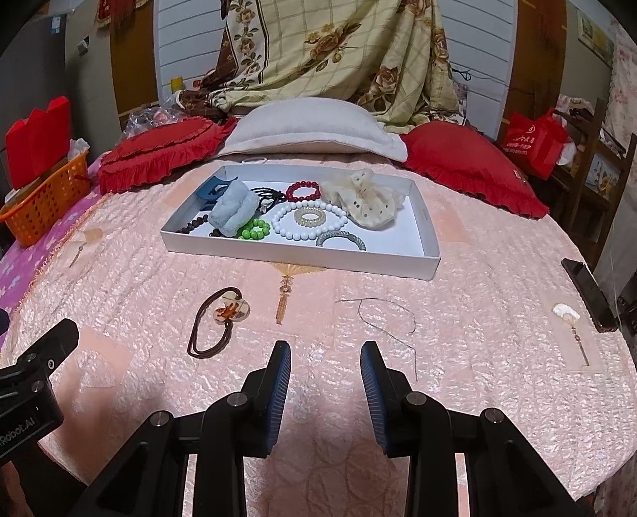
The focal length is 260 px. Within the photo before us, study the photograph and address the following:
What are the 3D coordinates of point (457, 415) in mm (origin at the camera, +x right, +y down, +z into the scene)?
(45, 49, 65)

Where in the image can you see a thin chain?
[388,316]

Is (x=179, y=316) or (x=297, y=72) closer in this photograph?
(x=179, y=316)

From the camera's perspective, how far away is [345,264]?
0.288 metres

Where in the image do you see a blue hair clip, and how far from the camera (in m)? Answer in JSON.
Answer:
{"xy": [210, 191], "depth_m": 0.380}

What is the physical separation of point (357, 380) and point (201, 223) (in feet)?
0.976

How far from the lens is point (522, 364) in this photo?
195mm

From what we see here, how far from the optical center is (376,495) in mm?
122

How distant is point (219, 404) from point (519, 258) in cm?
43.2

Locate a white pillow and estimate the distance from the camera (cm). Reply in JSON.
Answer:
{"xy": [314, 125], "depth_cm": 49.8}

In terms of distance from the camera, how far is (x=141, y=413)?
6.10 inches

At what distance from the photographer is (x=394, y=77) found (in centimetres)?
82.7

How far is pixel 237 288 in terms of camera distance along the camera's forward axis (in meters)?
0.265

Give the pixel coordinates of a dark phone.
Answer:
[586, 291]

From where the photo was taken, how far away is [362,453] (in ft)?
0.486

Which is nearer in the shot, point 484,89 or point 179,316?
point 179,316

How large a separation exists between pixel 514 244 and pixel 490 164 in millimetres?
214

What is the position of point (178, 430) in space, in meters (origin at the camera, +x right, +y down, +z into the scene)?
(-0.044, 0.052, 0.060)

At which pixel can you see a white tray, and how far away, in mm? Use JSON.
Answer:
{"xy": [430, 235], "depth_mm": 309}

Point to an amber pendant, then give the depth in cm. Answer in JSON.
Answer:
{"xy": [233, 310], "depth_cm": 23.9}

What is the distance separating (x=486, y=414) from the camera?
0.194 feet

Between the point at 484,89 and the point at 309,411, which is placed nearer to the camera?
the point at 309,411

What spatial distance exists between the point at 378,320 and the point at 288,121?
1.509 ft
